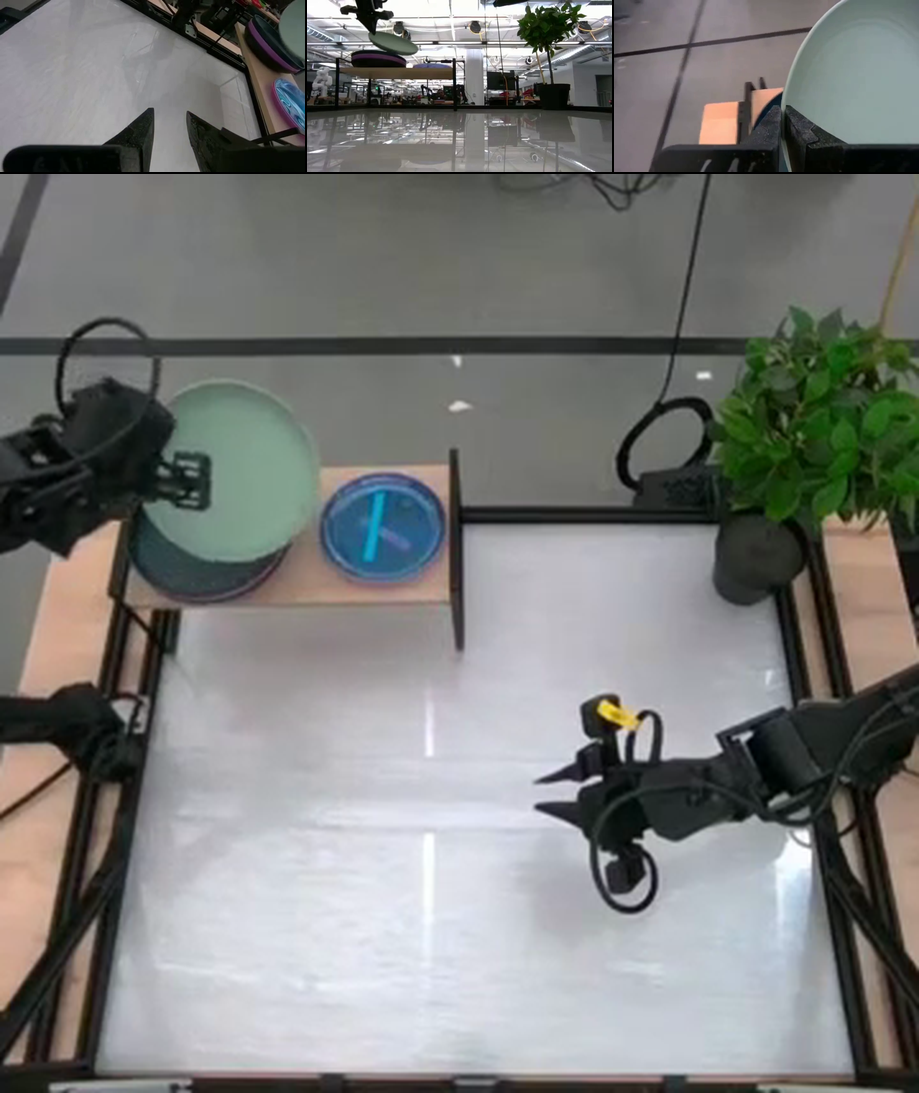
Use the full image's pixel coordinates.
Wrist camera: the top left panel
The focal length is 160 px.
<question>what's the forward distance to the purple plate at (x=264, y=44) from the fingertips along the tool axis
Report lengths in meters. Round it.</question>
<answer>0.29 m from the fingertips.</answer>
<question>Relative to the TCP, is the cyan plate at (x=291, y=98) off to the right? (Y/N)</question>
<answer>Y.</answer>
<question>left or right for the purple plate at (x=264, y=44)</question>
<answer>That's right.</answer>
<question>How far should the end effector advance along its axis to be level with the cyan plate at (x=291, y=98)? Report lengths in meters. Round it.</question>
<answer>0.22 m ahead.</answer>
